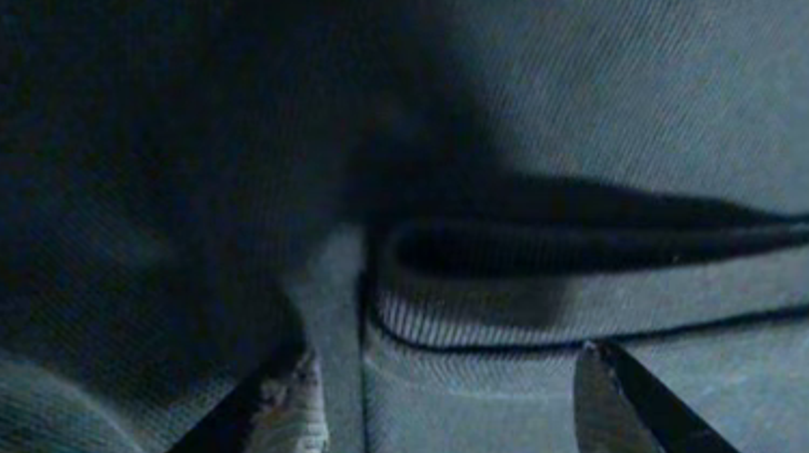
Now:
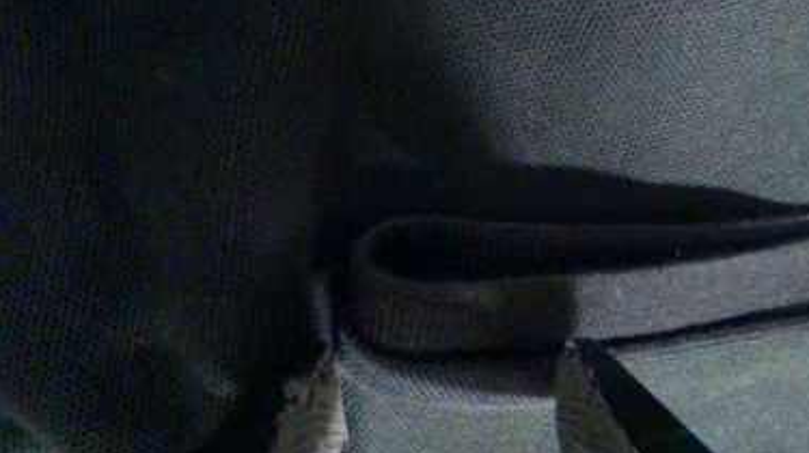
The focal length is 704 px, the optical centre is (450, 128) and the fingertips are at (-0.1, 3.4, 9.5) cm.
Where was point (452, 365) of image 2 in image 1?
[469, 357]
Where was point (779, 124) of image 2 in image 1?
[772, 141]
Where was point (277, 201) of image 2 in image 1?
[312, 204]
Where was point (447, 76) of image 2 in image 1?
[467, 94]
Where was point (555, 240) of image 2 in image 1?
[563, 243]
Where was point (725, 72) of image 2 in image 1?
[721, 93]
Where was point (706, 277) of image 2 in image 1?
[702, 280]
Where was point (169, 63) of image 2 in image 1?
[222, 82]
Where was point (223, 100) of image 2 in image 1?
[266, 116]
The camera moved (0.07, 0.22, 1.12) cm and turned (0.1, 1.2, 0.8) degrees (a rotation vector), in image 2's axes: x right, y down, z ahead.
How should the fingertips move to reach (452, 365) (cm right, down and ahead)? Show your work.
Same point in image 1: (469, 357)
Lens distortion: small
Corrected for the turn = (469, 357) rotated by (-0.1, -1.2, -0.8) degrees = (457, 358)
Disparity in y = 358 - 365 = -7 px, too small to triangulate
Depth ~ 10.0 cm
Right of the camera = (x - centre x) * depth / focal length = (452 - 450) * 10.0 / 704 = 0.0 cm
Down from the camera = (y - centre y) * depth / focal length = (365 - 128) * 10.0 / 704 = 3.4 cm
From the fingertips = (right, down, depth) - fingertips = (0.0, 3.4, 10.0) - (-0.1, 3.4, 9.5) = (0.1, 0.0, 0.5) cm
Between the fingers? yes
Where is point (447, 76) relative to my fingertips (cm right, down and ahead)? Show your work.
Same point in image 1: (467, 94)
Lens distortion: small
Corrected for the turn = (467, 94) rotated by (-0.1, -1.2, -0.8) degrees = (452, 95)
Disparity in y = 95 - 76 = 19 px
Pixels from centre = 95 - 128 = -33 px
Depth = (focal length * move down - pixels from centre * move ahead) / disparity = (704 * 0.22 - (-33) * 1.12) / 19 = (154.88 - (-36.96)) / 19 = 191.84 / 19 = 10.1 cm
Right of the camera = (x - centre x) * depth / focal length = (447 - 450) * 10.1 / 704 = 0.0 cm
Down from the camera = (y - centre y) * depth / focal length = (76 - 128) * 10.1 / 704 = -0.7 cm
From the fingertips = (right, down, depth) - fingertips = (0.0, -0.7, 10.1) - (-0.1, 3.4, 9.5) = (0.1, -4.1, 0.6) cm
Between the fingers? no
